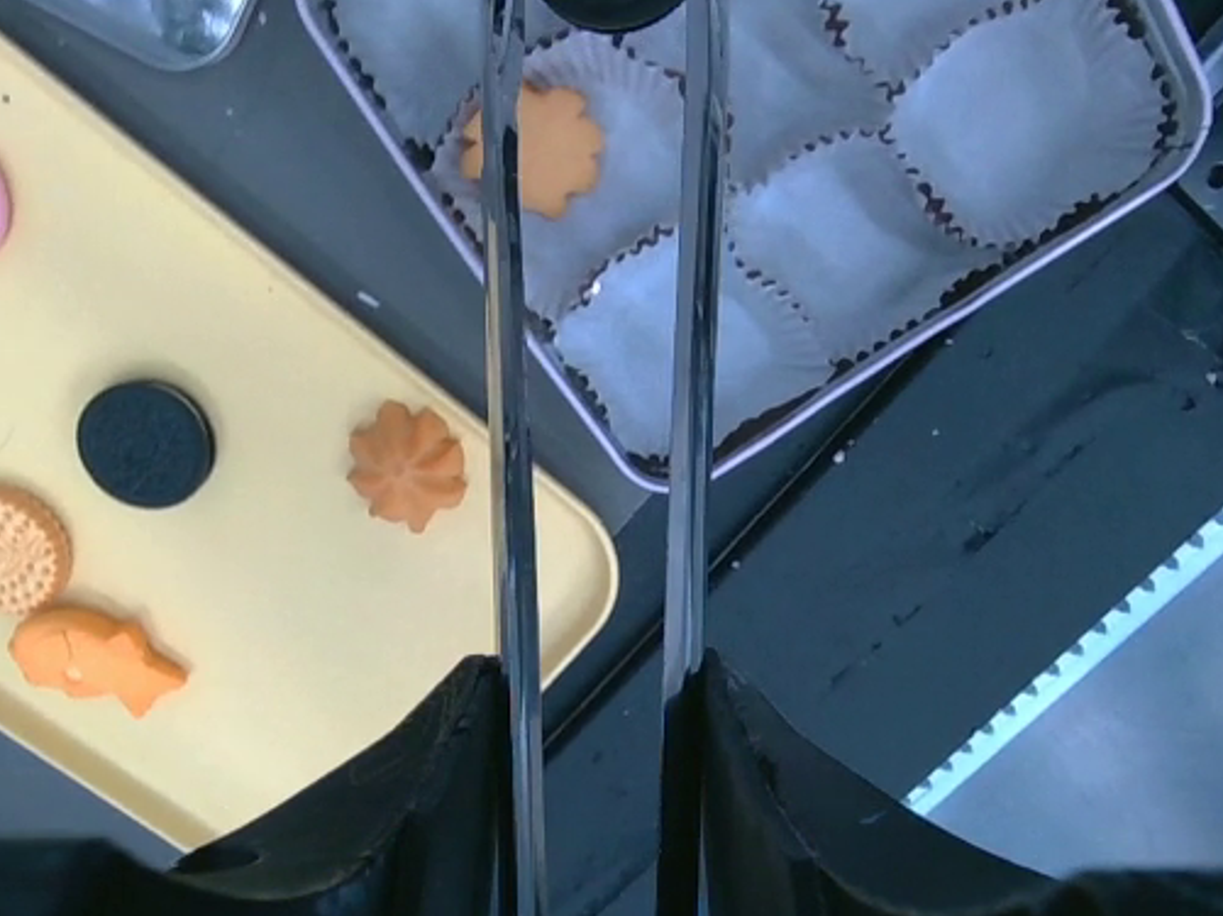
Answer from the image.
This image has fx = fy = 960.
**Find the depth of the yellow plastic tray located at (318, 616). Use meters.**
approximately 0.362 meters

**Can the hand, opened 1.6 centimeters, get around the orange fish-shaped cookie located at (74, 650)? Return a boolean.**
false

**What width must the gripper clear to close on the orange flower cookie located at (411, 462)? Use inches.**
approximately 1.5 inches

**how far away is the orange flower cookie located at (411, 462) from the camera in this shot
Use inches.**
approximately 13.0 inches

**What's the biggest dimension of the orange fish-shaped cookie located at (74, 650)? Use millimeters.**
approximately 63 millimeters

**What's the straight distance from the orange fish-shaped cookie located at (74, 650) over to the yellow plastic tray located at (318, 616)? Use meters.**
approximately 0.091 meters

